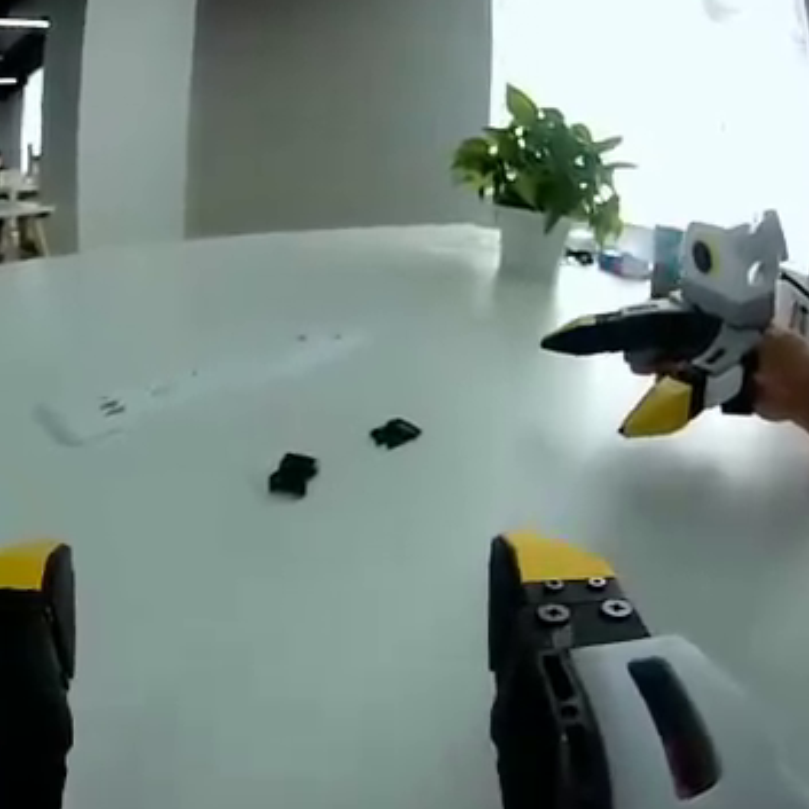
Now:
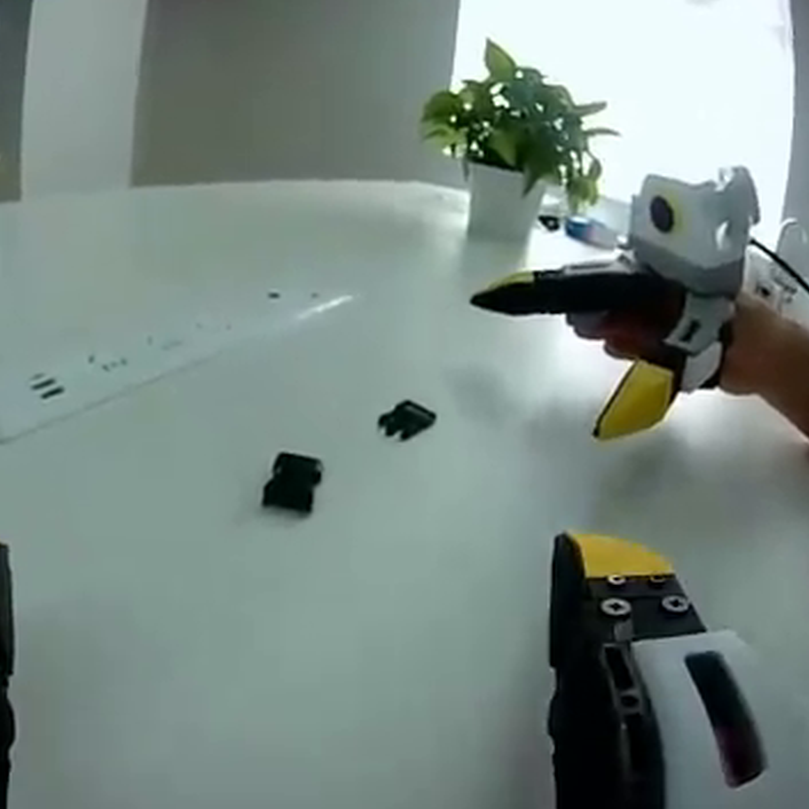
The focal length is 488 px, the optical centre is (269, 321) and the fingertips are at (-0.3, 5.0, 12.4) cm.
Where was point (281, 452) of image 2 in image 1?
[288, 452]
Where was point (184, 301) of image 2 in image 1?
[227, 341]
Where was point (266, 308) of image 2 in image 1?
[297, 346]
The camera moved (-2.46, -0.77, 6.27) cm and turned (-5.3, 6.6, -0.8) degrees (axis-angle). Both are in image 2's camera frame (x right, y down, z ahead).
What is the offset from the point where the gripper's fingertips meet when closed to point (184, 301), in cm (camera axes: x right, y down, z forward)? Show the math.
Same point in image 1: (227, 341)
Lens distortion: too large to triangulate
Depth by eye ≈ 37.1 cm
Right of the camera ≈ -6.6 cm
Down from the camera ≈ -1.6 cm
From the fingertips = (right, down, depth) - fingertips = (-6.6, -1.6, 37.1) - (-0.3, 5.0, 12.4) = (-6.3, -6.6, 24.7) cm
Is that point where the fingertips would close? no
